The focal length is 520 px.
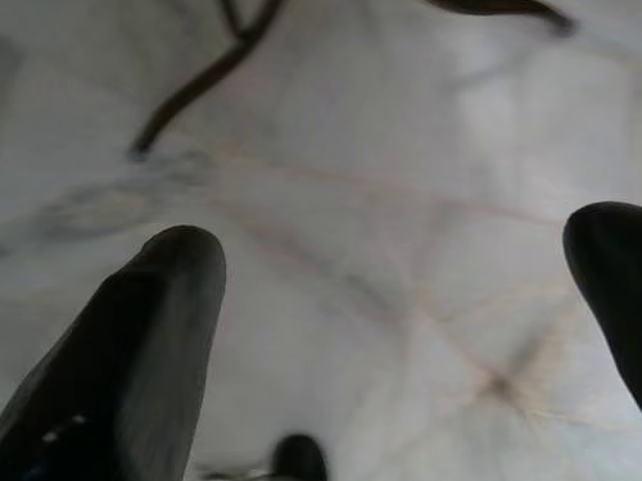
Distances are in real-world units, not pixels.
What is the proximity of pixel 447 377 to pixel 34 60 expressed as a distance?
802mm

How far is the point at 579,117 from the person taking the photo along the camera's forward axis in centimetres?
75.4

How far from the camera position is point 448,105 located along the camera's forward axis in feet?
2.504

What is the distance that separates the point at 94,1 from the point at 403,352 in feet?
2.436

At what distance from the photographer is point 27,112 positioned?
83.4 centimetres

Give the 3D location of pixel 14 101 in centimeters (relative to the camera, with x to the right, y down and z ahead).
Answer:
(-49.2, -22.3, 83.8)

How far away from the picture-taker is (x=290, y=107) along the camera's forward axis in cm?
79.1

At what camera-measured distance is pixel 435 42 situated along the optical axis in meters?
0.787

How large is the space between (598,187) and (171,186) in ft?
2.038

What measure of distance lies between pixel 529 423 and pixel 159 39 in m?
0.778

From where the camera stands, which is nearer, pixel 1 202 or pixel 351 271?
pixel 351 271

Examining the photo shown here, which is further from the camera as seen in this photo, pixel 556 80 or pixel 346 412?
pixel 556 80

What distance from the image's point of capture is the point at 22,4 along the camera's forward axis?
85.5 cm

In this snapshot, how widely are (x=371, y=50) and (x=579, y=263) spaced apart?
2.507 ft

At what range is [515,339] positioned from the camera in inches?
25.53

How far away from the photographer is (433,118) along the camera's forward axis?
0.760 m

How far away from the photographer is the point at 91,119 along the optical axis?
0.821 m

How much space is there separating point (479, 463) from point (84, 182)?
0.686 metres

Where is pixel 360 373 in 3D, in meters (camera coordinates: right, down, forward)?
(0.049, 0.167, 0.653)

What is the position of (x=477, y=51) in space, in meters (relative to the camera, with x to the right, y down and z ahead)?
(0.241, -0.291, 0.778)

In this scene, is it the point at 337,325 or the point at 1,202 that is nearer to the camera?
the point at 337,325
